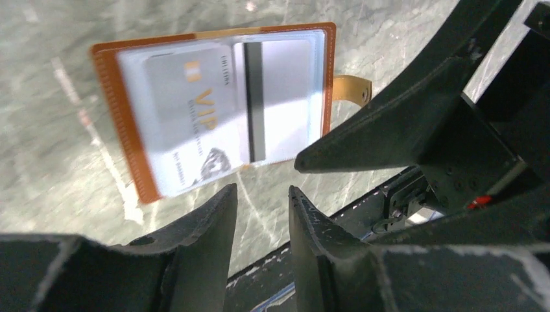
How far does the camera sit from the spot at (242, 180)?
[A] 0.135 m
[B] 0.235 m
B
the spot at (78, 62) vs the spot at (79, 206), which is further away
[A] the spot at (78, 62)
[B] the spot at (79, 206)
B
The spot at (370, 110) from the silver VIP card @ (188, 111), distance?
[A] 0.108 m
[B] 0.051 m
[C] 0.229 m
A
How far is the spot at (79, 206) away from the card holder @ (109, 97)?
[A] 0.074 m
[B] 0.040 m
A
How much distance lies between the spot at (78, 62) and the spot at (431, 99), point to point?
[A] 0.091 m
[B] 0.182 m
B
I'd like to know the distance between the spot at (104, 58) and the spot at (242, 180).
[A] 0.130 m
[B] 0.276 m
A
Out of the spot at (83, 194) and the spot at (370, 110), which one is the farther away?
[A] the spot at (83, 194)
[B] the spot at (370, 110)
A
